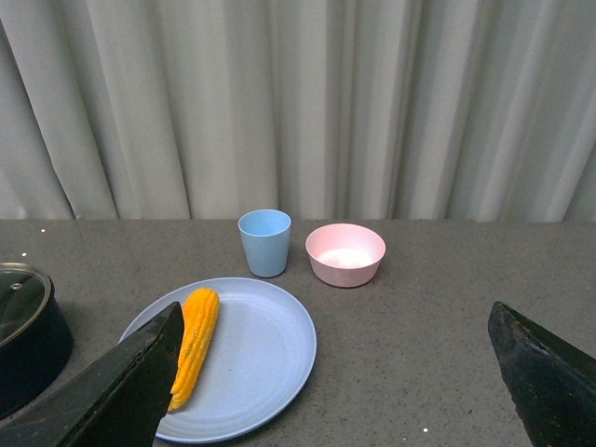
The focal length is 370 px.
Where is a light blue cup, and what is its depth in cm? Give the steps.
Location: (253, 227)
Endpoints: (242, 243), (288, 243)
Span in the image = 288 - 242 = 46 px
Physical span ≈ 6.6 cm
Depth = focal length * physical span / span in the image = 370 * 6.6 / 46 = 53.1 cm
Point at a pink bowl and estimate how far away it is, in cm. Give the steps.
Location: (346, 251)
Endpoints: (309, 255), (383, 255)
Span in the image = 383 - 309 = 74 px
Physical span ≈ 11.2 cm
Depth = focal length * physical span / span in the image = 370 * 11.2 / 74 = 56.0 cm
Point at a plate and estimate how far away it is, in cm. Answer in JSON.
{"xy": [259, 360], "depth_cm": 42.2}
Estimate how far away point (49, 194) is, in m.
0.692
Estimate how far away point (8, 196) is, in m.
0.695
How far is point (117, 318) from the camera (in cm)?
48.9
